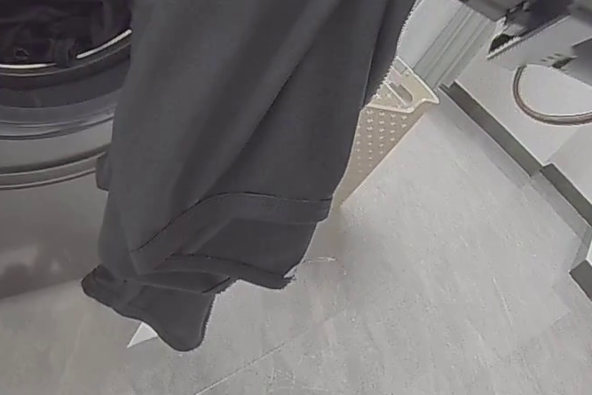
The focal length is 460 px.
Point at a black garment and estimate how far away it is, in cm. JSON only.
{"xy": [268, 15], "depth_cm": 18.3}
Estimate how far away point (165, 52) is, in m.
0.191
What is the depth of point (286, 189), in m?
0.220
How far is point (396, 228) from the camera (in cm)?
117.3
